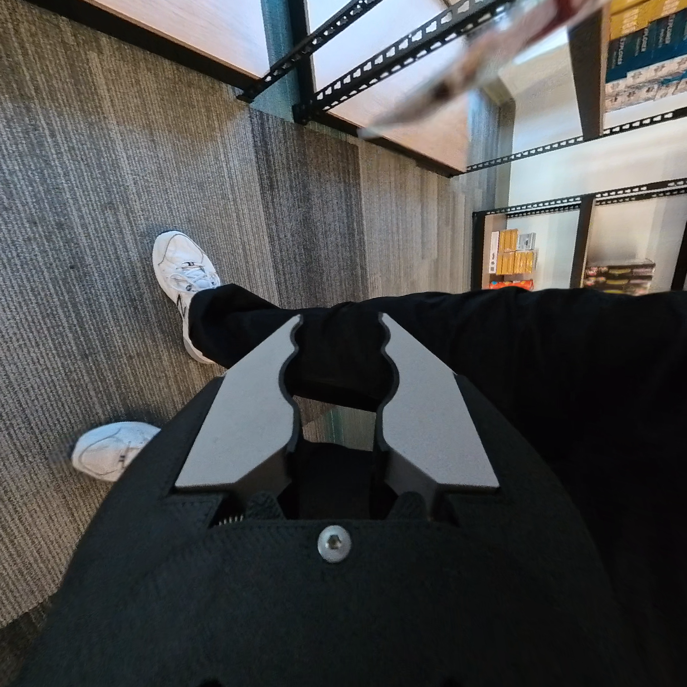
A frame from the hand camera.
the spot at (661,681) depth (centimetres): 14
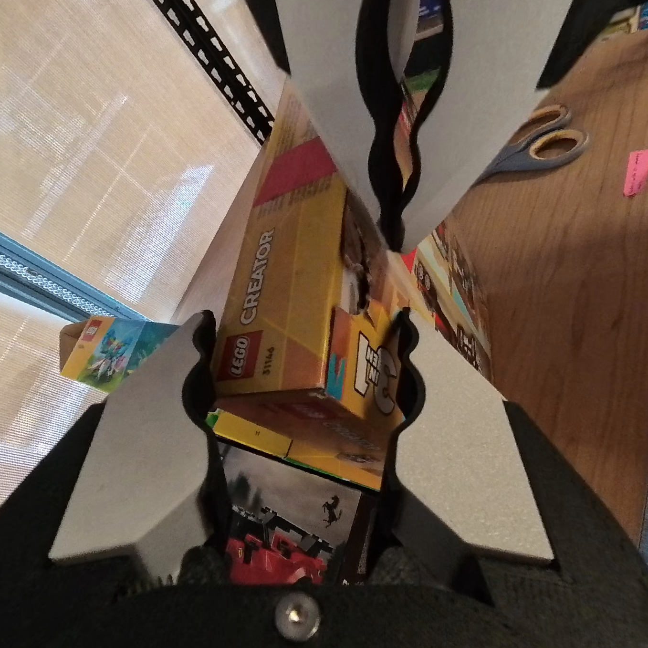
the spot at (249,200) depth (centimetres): 68
